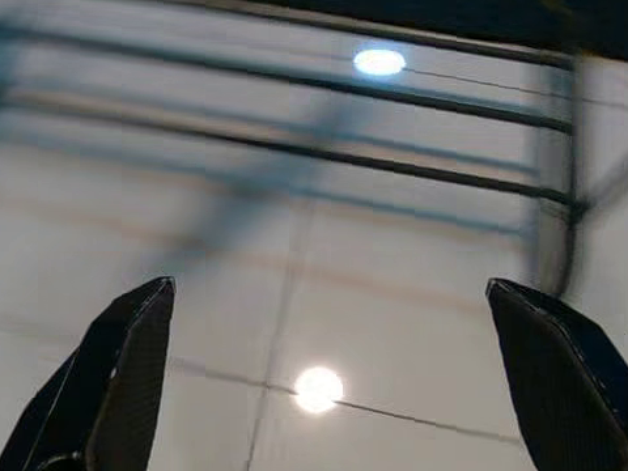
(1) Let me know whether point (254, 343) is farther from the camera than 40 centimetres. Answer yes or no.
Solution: yes
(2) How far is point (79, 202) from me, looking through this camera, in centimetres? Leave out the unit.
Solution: 80.7
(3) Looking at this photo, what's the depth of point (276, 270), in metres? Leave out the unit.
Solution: 0.774
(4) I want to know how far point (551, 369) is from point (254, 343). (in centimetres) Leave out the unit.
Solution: 66.9
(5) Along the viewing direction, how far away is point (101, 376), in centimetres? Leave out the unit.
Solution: 7.6
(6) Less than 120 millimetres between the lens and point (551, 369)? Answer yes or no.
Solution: yes
